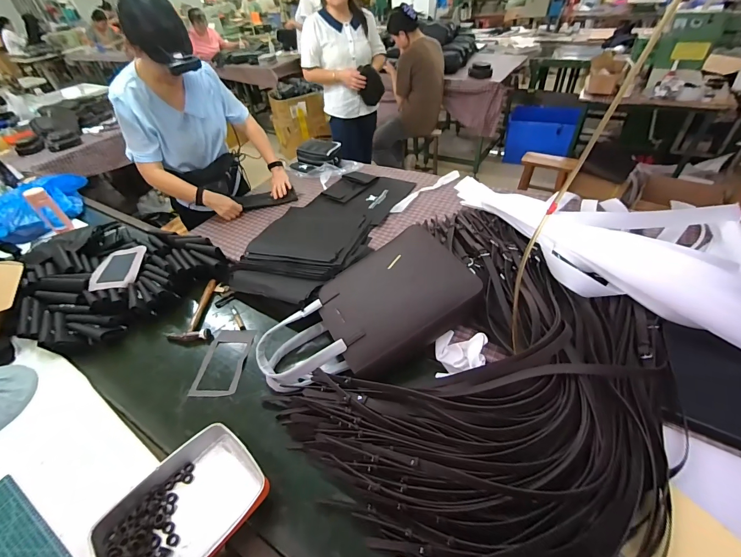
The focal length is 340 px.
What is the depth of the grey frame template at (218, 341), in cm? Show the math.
Opposite edges: (187, 396), (255, 331)
Actual size ≈ 25.6 cm
Apparent size = √((255 - 187)² + (396 - 331)²) = 94 px
Distance = focal length × actual size / apparent size = 340 × 25.6 / 94 = 92.6 cm
